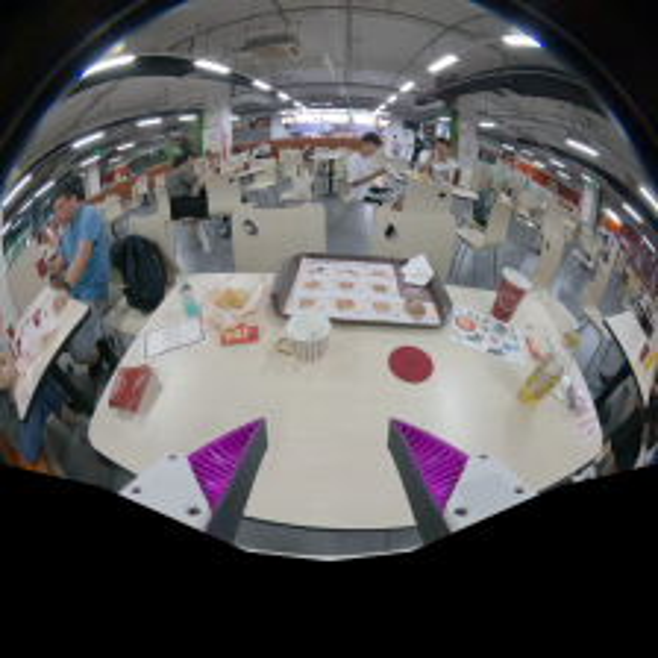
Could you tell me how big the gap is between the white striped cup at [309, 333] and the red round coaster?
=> 11.8 centimeters
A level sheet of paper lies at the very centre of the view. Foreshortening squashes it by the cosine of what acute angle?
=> 46 deg
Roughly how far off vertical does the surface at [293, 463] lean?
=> 90 deg
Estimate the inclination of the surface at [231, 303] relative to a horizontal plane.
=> 10 deg
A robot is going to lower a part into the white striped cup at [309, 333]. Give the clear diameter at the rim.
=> 7.2 centimeters
